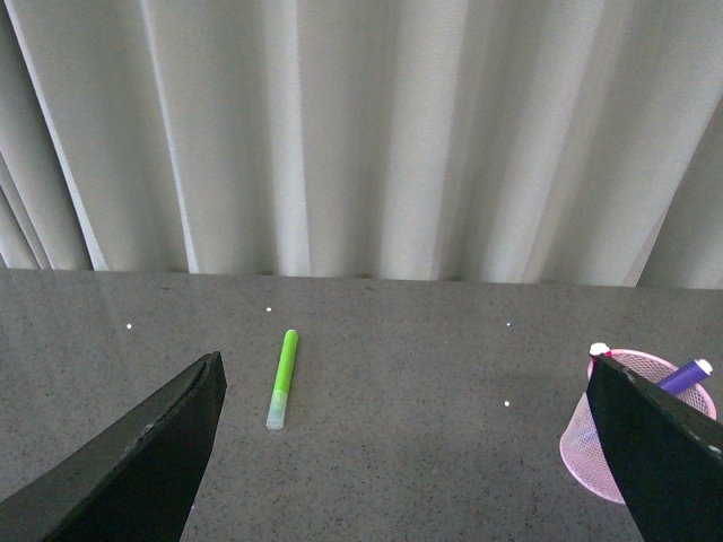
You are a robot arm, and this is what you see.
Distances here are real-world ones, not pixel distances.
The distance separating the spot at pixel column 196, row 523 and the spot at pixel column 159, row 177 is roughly 43.4 centimetres.
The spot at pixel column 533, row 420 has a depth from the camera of 45.3 centimetres.
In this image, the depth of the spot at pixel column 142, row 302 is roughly 59.3 centimetres.
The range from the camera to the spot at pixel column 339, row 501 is 37.1 centimetres.
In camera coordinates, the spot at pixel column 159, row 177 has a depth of 60.1 centimetres.
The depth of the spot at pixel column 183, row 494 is 8.3 centimetres.
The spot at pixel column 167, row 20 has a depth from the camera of 46.6 centimetres.
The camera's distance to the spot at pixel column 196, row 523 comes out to 35.0 centimetres.
